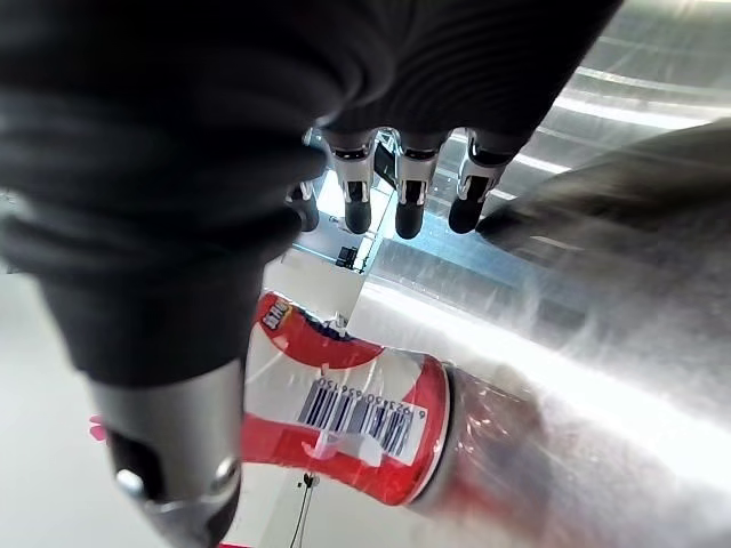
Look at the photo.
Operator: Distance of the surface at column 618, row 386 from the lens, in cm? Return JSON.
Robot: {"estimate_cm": 11}
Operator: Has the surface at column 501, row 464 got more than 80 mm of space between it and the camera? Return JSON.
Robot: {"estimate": true}
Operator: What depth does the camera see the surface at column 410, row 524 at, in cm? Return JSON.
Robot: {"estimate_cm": 17}
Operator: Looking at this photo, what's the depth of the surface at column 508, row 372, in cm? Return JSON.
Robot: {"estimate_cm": 15}
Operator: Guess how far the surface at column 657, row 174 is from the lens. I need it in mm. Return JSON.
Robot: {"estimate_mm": 127}
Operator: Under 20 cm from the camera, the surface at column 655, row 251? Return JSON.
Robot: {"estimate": true}
